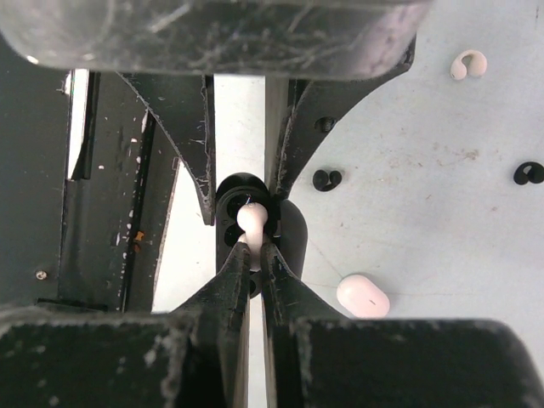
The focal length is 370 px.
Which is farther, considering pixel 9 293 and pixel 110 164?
pixel 9 293

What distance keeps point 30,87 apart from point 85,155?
6.5 cm

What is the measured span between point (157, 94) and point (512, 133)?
36.5 centimetres

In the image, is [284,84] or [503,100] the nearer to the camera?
[284,84]

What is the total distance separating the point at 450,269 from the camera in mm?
414

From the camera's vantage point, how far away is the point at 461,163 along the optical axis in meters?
0.360

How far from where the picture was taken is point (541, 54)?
32.5 cm

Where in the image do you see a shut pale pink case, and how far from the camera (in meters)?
(363, 296), 0.384 meters

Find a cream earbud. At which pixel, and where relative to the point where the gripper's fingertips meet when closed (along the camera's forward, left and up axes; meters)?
(469,64), offset (0.166, -0.174, 0.137)

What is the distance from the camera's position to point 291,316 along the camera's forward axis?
0.249ft

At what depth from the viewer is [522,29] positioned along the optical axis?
313mm

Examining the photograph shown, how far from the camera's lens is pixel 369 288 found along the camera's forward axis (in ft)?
1.263

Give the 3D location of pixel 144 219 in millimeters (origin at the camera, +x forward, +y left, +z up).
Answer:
(358, 127, -16)

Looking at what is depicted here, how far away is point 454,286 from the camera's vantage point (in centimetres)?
42.6

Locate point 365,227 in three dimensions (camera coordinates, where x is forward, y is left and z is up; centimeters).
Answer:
(37.6, -9.5, -2.4)

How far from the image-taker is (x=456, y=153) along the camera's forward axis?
0.354m

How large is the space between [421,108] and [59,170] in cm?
32.2

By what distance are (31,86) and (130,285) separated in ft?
0.703

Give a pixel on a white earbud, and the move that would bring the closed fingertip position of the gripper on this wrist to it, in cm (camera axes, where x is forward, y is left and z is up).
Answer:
(251, 219), offset (-0.4, 0.1, 1.2)

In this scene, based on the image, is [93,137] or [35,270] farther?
[35,270]
